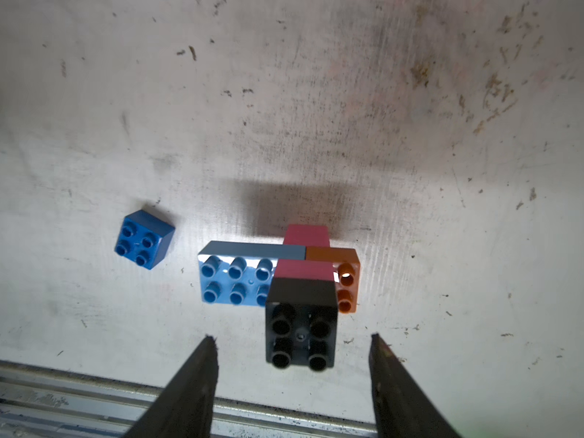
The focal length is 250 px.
point (315,387) z distance from camera: 0.24 m
Euclidean distance point (203,184) to point (150,52): 0.09 m
straight-line distance point (226,355) to point (315,387): 0.09 m
point (192,111) depth estimate: 0.18 m
point (150,52) depth from viewpoint: 0.17 m
